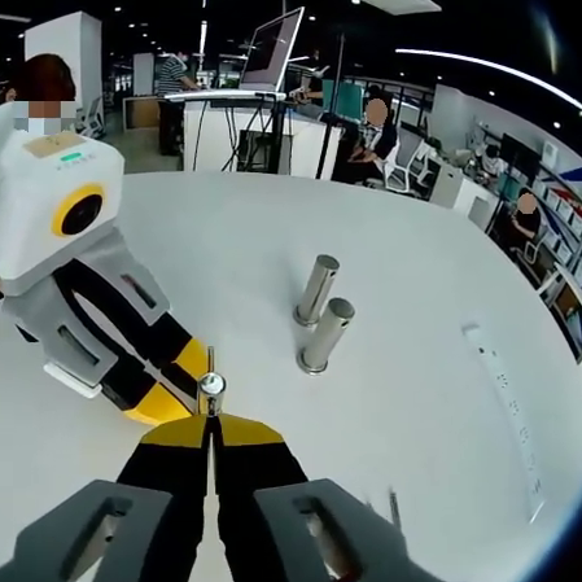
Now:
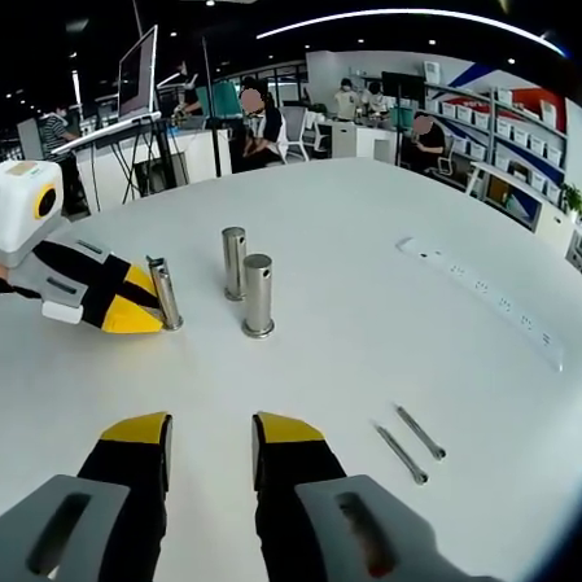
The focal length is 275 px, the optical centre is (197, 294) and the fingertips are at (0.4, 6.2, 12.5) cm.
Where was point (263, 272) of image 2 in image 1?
[342, 322]
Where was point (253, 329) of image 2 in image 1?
[306, 363]
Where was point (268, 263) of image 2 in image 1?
[351, 315]
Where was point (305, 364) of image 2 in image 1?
[337, 417]
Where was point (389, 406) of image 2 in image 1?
[386, 488]
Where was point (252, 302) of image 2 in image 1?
[318, 339]
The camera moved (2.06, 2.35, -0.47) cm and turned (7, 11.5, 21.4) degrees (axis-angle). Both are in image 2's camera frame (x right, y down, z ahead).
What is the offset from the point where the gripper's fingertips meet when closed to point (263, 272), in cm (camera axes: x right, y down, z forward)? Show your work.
Match in image 1: (342, 322)
Lens distortion: significant, but it mostly cancels in the depth
With the camera's turn undone = (342, 322) rotated by (-7, -11.5, -21.4) degrees = (285, 311)
Shift in y = 311 - 272 = 39 px
Pixels from centre = 311 - 294 = 17 px
Depth = (focal length * move down - pixels from centre * move ahead) / shift = (275 * 2.35 - 17 * (-0.47)) / 39 = (646.25 - (-7.99)) / 39 = 654.24 / 39 = 16.8 cm
Right of the camera = (x - centre x) * depth / focal length = (263 - 197) * 16.8 / 275 = 4.0 cm
Down from the camera = (y - centre y) * depth / focal length = (272 - 294) * 16.8 / 275 = -1.3 cm
Offset = (right, down, depth) - fingertips = (4.0, -1.3, 16.8) - (0.4, 6.2, 12.5) = (3.6, -7.5, 4.3) cm
Between the fingers? no
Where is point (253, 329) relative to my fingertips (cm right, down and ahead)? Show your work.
Match in image 1: (306, 363)
Lens distortion: small
With the camera's turn undone = (306, 363) rotated by (-7, -11.5, -21.4) degrees = (272, 360)
Shift in y = 360 - 329 = 31 px
Pixels from centre = 360 - 294 = 66 px
Depth = (focal length * move down - pixels from centre * move ahead) / shift = (275 * 2.35 - 66 * (-0.47)) / 31 = (646.25 - (-31.02)) / 31 = 677.27 / 31 = 21.8 cm
Right of the camera = (x - centre x) * depth / focal length = (253 - 197) * 21.8 / 275 = 4.4 cm
Down from the camera = (y - centre y) * depth / focal length = (329 - 294) * 21.8 / 275 = 2.8 cm
Offset = (right, down, depth) - fingertips = (4.4, 2.8, 21.8) - (0.4, 6.2, 12.5) = (4.0, -3.4, 9.3) cm
Between the fingers? no
